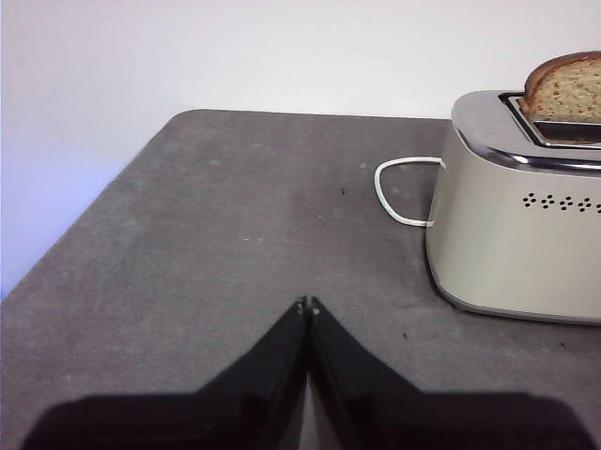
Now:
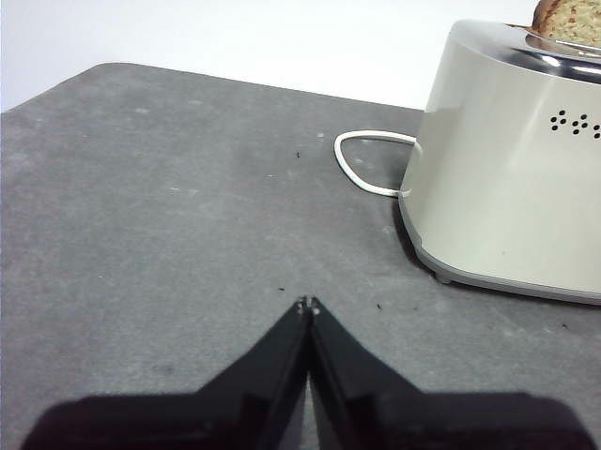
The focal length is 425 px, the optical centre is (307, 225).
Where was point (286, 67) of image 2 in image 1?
[332, 96]
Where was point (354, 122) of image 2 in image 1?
[394, 146]
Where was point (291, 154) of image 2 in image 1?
[337, 191]
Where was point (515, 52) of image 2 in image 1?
[490, 150]
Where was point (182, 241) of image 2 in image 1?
[255, 287]
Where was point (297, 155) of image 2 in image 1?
[342, 191]
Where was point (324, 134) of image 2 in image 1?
[366, 164]
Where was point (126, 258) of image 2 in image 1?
[217, 305]
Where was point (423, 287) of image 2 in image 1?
[443, 316]
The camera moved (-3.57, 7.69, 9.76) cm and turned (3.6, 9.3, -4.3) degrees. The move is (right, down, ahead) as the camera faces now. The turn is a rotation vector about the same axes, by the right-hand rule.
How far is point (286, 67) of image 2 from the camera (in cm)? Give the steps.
In image 1: (332, 96)
Lens distortion: small
With the camera's turn undone = (332, 96) rotated by (-3.6, -9.3, 4.3) degrees = (272, 124)
Shift in y = 124 - 67 = 57 px
Pixels from centre = 124 - 225 = -101 px
Depth = (focal length * move down - pixels from centre * move ahead) / shift = (425 * 7.69 - (-101) * 9.76) / 57 = (3268.25 - (-985.76)) / 57 = 4254.01 / 57 = 74.6 cm
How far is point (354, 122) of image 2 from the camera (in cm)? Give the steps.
In image 1: (394, 146)
Lens distortion: small
With the camera's turn undone = (394, 146) rotated by (-3.6, -9.3, 4.3) degrees = (328, 179)
Shift in y = 179 - 122 = 57 px
Pixels from centre = 179 - 225 = -46 px
Depth = (focal length * move down - pixels from centre * move ahead) / shift = (425 * 7.69 - (-46) * 9.76) / 57 = (3268.25 - (-448.96)) / 57 = 3717.21 / 57 = 65.2 cm
